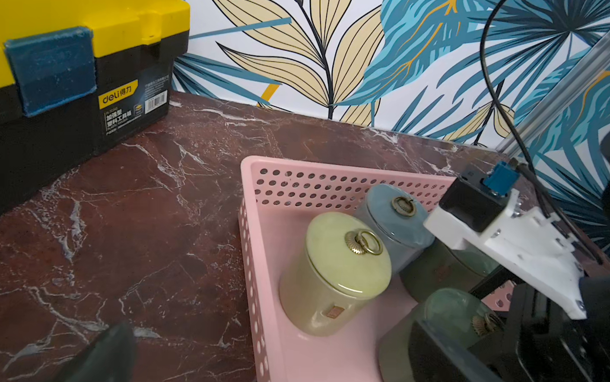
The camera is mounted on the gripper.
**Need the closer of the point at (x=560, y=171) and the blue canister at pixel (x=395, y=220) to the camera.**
Should be the blue canister at pixel (x=395, y=220).

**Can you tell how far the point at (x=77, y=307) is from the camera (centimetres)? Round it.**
The depth is 23 centimetres.

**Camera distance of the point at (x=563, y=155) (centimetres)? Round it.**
The depth is 76 centimetres.

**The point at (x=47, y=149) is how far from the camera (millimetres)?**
The depth is 250 millimetres.

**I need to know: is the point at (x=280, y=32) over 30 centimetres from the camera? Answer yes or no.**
yes

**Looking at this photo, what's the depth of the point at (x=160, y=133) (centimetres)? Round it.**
Its depth is about 39 centimetres.

